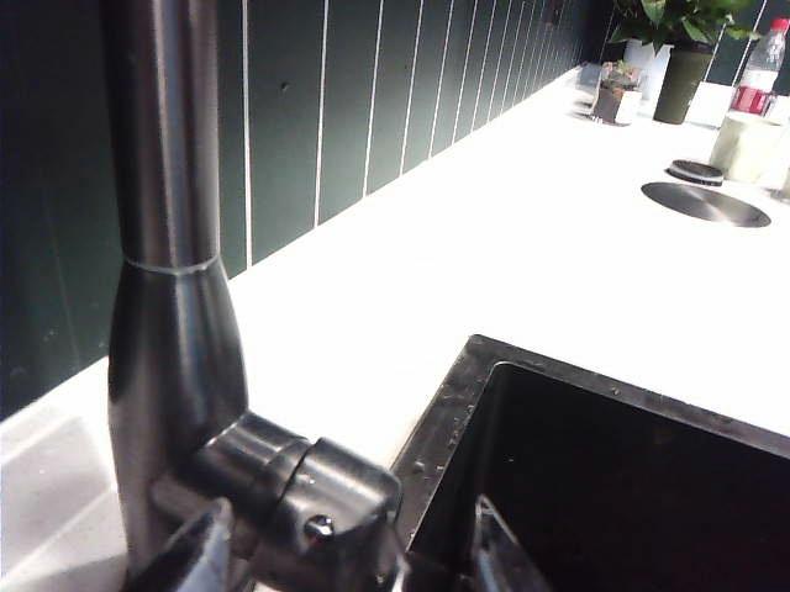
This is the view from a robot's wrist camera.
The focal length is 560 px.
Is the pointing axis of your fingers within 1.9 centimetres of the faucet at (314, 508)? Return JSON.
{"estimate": false}

